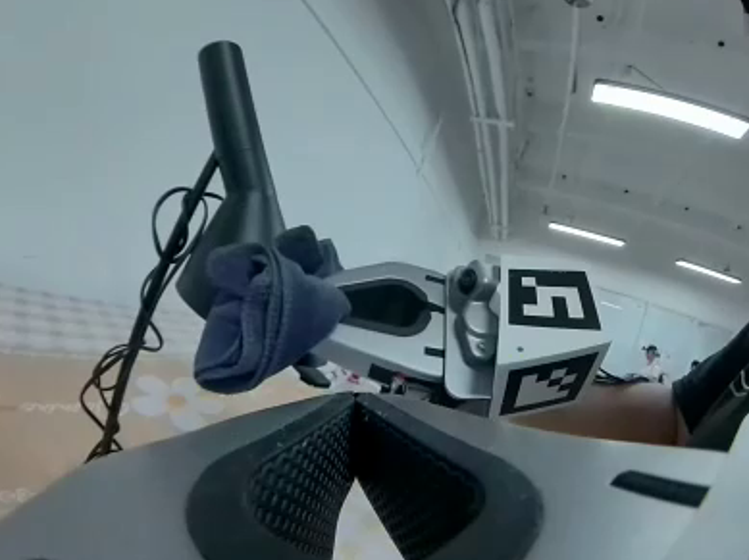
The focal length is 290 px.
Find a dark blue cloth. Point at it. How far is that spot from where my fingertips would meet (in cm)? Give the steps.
Where the fingertips would meet: at (372, 382), depth ~ 11.0 cm
Dark blue cloth: at (274, 308), depth ~ 15.2 cm
Forward = object depth - fingertip depth = 15.2 - 11.0 = 4.2 cm
Right of the fingertips ~ -5.0 cm
Down from the fingertips ~ -2.1 cm
Distance = sqrt(forward**2 + right**2 + down**2) = sqrt(4.2**2 + (-5.0)**2 + (-2.1)**2) = 6.9 cm
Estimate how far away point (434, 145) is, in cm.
263.6
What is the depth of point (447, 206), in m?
3.433
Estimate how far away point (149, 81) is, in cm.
72.5
